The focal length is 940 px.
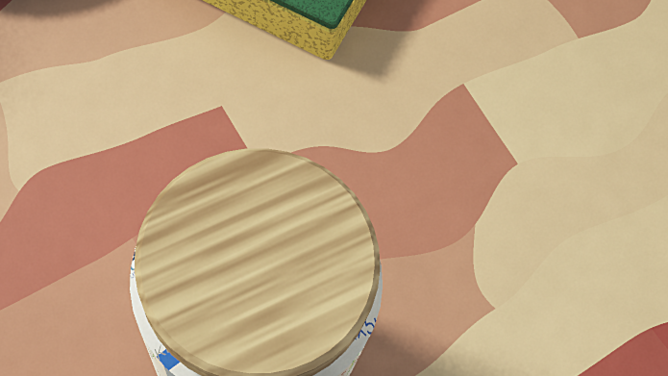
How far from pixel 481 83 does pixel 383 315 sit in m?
0.14

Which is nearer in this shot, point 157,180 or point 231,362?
point 231,362

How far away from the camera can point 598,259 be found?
1.492ft

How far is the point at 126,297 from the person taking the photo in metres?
0.43

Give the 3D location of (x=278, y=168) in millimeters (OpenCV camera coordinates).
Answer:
(-17, -6, 295)

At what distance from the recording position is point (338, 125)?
1.543 ft

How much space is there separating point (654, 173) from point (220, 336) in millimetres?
284

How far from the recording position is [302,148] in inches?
18.25

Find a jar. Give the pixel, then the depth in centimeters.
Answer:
[254,289], 27.9 centimeters

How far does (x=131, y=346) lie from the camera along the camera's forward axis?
1.370 ft

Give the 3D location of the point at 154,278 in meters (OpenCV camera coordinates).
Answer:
(-0.053, 0.027, 0.278)

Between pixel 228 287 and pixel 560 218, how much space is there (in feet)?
0.76

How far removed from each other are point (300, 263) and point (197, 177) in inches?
1.65

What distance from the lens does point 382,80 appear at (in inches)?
19.00

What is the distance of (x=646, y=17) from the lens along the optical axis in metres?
0.51

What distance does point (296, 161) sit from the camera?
297 mm
